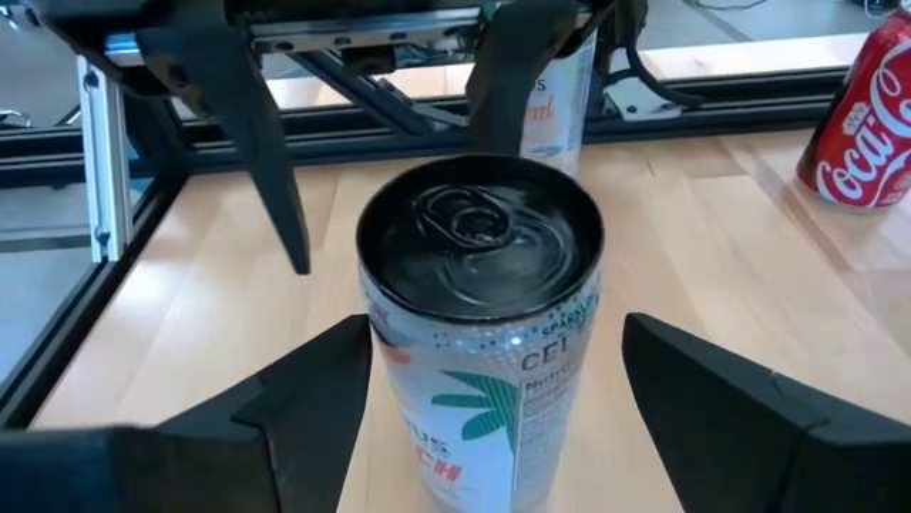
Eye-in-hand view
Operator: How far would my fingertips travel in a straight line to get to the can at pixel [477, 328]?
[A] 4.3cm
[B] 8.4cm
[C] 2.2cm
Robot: [C]
